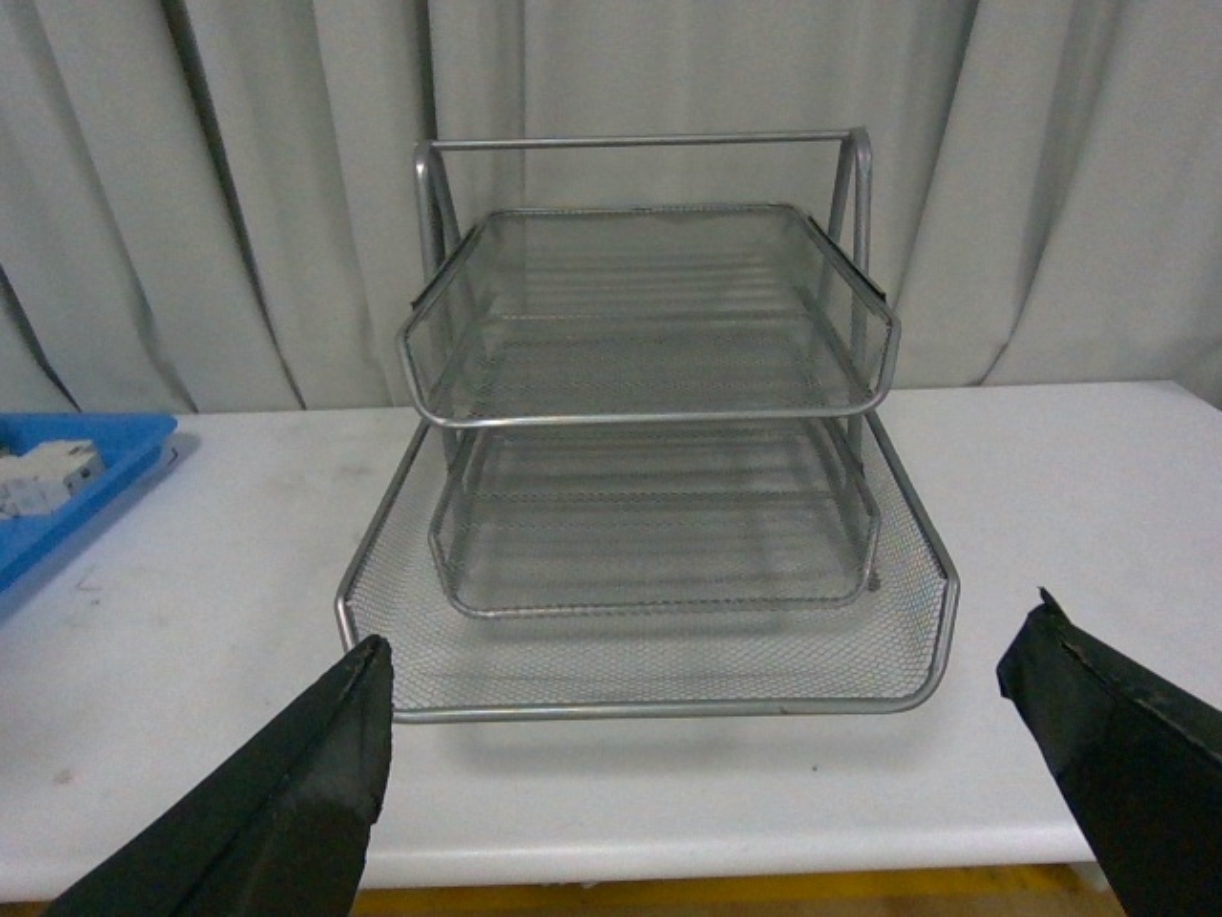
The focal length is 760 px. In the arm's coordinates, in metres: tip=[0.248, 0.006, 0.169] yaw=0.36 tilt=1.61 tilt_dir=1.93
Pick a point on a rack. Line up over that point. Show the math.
Rack: pixel (650, 413)
Spot straight below the gripper: below the image
Error right in the image ≈ 0.008 m
Error up in the image ≈ 0.256 m
Image right, in the arm's axes = (cos(yaw), sin(yaw)) = (cos(0.36), sin(0.36)) = (0.936, 0.352)
Image up, in the arm's axes = (-sin(yaw), cos(yaw)) = (-0.352, 0.936)
Move = error right × image right + error up × image up = 0.008 × (0.936, 0.352) + 0.256 × (-0.352, 0.936) = (-0.083, 0.242) m
Goal = tip + move = (0.248, 0.006) + (-0.083, 0.242) = (0.165, 0.248) m
Distance to move = √((-0.083)² + 0.242²) = 0.256 m
Lined up to begin with (within 0.02 m)? 0.256 ≥ 0.02, so no
